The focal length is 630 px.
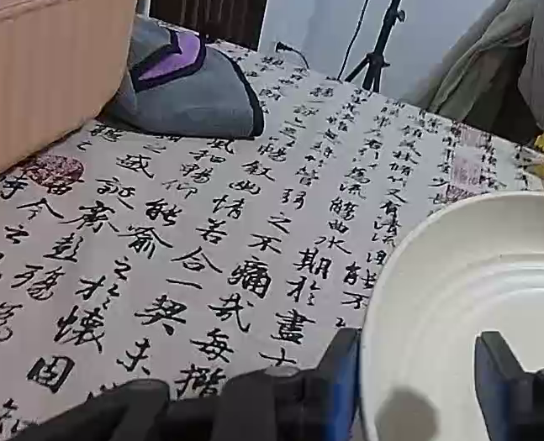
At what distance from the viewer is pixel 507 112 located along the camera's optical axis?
1154 millimetres

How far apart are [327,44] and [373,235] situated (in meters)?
1.540

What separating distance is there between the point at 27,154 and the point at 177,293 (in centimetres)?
13.1

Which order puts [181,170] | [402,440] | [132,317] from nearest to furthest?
[402,440] → [132,317] → [181,170]

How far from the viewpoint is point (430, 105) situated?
48.86 inches

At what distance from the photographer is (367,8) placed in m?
1.748

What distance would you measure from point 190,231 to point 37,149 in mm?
110

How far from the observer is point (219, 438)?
3.31 inches

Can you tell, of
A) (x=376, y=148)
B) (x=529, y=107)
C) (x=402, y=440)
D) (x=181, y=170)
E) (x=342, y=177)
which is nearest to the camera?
(x=402, y=440)

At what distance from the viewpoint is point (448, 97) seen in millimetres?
1206

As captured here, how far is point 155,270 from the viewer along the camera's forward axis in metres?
0.332

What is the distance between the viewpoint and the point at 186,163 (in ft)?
1.410

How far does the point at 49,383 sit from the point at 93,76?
0.213 m

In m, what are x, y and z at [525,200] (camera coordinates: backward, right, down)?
(-0.213, 0.091, -0.007)

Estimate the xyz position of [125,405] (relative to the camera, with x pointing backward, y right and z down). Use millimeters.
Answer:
(-95, -24, 29)

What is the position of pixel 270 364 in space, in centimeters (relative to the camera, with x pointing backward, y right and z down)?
(-29.3, -0.2, 6.8)

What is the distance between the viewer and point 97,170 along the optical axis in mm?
391

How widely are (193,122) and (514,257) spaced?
0.985 feet

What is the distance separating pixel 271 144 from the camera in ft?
1.586

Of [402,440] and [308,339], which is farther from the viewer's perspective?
[308,339]

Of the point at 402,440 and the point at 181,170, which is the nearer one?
the point at 402,440

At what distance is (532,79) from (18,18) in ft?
3.177

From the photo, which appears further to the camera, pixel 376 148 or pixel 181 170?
pixel 376 148
